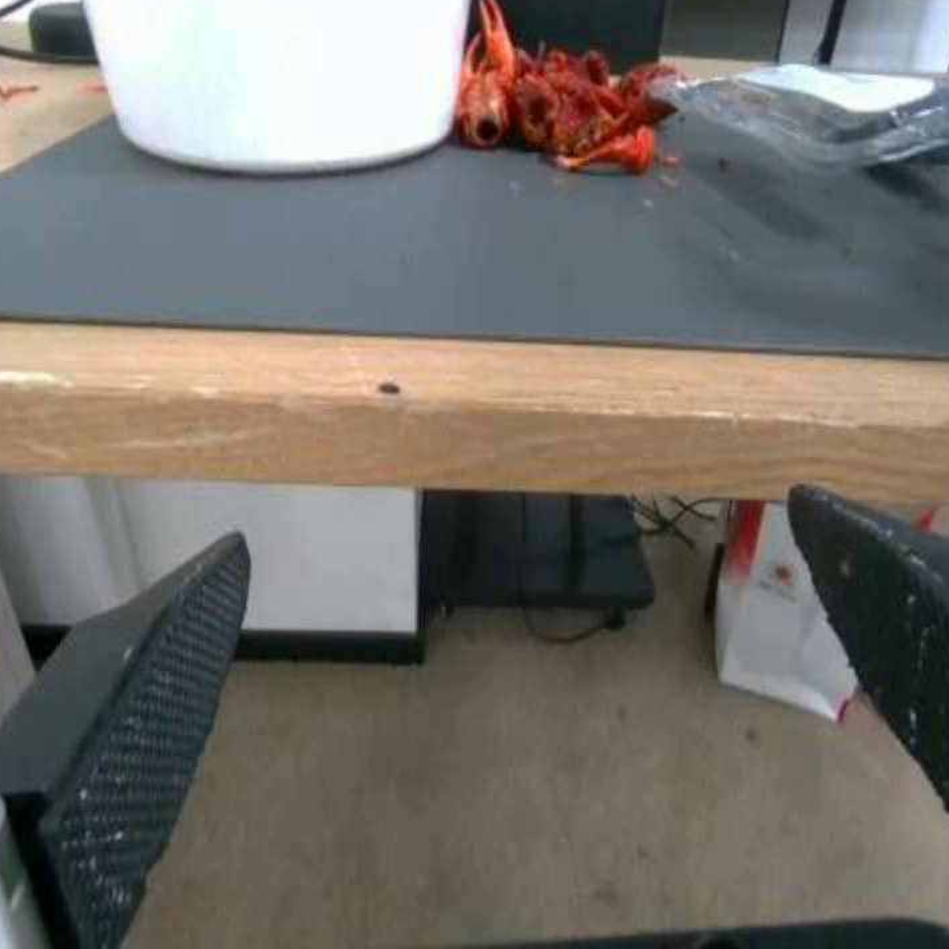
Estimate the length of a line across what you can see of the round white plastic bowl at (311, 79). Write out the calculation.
Physical size: about 17.9 cm
Edge pixels: (104, 79), (457, 79)
Apparent size = 457 - 104 = 353 px
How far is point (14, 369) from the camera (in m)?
0.182
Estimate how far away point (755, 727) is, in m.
1.088
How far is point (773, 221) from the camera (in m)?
0.296
